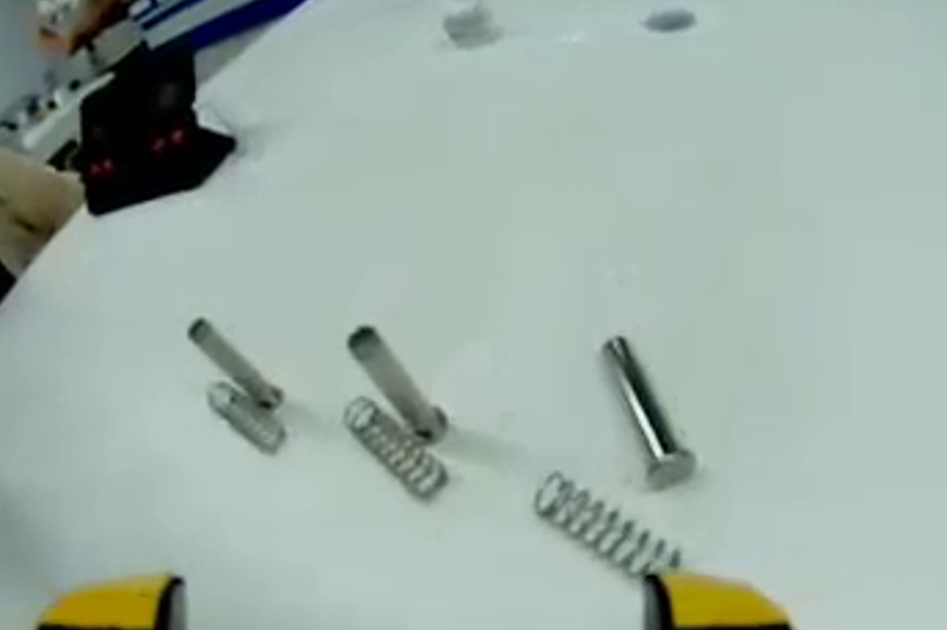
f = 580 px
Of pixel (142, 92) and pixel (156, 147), pixel (142, 92) is higher.
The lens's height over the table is 18 centimetres.
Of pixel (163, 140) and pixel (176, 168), pixel (176, 168) is lower.
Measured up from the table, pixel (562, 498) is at 0 centimetres.
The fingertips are 6 centimetres off the table.
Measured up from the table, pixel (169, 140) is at 5 centimetres.
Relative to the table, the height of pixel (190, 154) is 3 centimetres.
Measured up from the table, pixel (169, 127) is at 6 centimetres.
